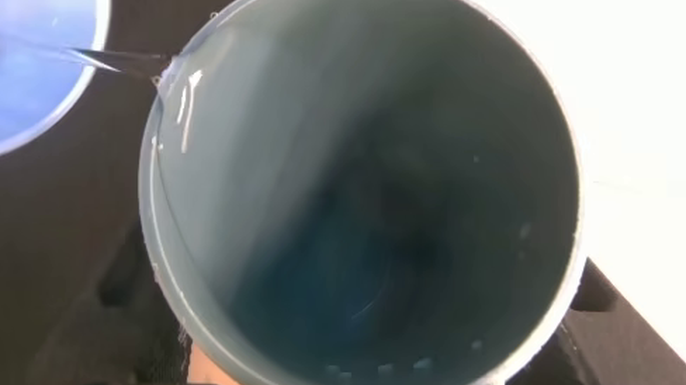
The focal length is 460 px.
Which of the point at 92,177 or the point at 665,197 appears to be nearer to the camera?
the point at 92,177

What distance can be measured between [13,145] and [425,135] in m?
0.10

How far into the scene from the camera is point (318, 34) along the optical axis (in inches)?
3.42

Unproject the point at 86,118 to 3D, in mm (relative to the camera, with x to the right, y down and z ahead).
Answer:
(-136, -39, 230)

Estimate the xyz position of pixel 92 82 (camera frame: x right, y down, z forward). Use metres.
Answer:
(-0.131, -0.058, 0.227)

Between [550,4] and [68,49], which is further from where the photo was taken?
[550,4]

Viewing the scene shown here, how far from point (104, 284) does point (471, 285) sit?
7.2 centimetres

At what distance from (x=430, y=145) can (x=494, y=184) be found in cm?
1.9

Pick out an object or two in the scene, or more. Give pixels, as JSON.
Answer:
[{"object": "tilted teal-green plastic tumbler", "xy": [363, 196]}]

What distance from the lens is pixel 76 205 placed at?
0.782 feet

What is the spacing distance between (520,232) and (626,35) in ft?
1.48

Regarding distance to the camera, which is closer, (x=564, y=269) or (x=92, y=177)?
(x=564, y=269)

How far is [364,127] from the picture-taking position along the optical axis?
113 millimetres

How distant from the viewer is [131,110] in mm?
256

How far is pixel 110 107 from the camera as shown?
0.24 meters

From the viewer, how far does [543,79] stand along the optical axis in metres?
0.07

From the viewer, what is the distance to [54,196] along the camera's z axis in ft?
0.73

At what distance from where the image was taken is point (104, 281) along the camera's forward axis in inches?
3.09
